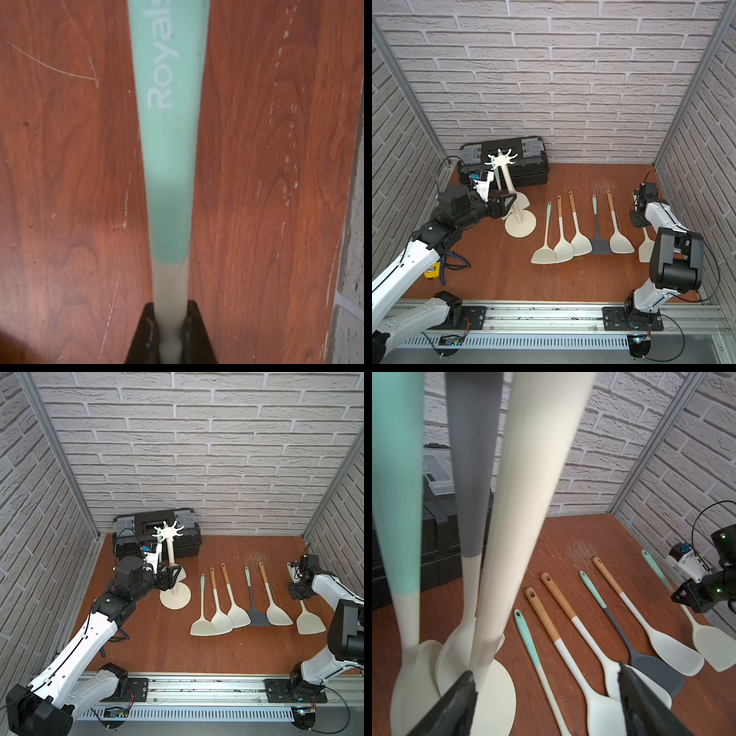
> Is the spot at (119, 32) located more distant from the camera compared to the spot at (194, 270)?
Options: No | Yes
No
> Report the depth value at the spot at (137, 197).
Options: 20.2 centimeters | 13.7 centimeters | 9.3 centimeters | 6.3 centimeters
13.7 centimeters
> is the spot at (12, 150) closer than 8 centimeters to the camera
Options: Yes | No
No
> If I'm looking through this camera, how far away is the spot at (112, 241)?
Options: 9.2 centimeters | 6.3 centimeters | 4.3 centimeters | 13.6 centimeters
13.6 centimeters
